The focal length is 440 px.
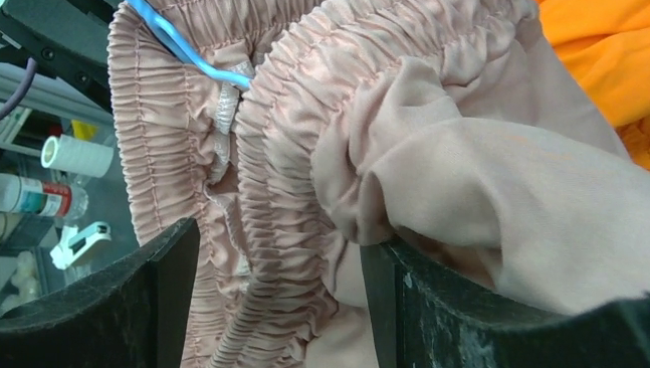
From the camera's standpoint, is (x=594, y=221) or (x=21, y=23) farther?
(x=21, y=23)

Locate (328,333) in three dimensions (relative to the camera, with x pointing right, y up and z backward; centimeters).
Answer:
(0.1, -5.8, -17.2)

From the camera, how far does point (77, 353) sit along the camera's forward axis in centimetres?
6.4

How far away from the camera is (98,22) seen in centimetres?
19.0

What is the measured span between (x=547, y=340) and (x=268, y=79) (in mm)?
98

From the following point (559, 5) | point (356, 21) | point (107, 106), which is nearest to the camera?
point (356, 21)

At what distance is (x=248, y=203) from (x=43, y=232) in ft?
8.940

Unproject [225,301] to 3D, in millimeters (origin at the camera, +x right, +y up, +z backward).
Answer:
(-42, -50, -185)

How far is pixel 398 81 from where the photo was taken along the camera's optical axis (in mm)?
110

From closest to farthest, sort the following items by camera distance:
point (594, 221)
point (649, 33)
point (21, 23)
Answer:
point (594, 221), point (21, 23), point (649, 33)

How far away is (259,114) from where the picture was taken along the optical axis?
4.88 inches

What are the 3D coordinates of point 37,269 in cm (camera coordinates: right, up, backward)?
(-138.6, -41.5, -201.3)

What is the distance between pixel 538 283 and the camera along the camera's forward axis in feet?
0.294

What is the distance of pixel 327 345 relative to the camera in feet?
0.562

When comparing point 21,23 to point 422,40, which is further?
point 21,23

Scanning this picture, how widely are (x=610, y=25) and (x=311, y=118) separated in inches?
10.94

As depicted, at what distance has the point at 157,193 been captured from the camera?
6.75 inches

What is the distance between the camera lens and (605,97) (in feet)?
0.950

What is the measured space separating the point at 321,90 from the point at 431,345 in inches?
2.69

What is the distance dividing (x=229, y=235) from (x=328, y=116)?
82 mm

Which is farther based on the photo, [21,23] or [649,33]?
[649,33]

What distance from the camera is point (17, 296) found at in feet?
6.607

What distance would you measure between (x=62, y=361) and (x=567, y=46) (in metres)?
0.348
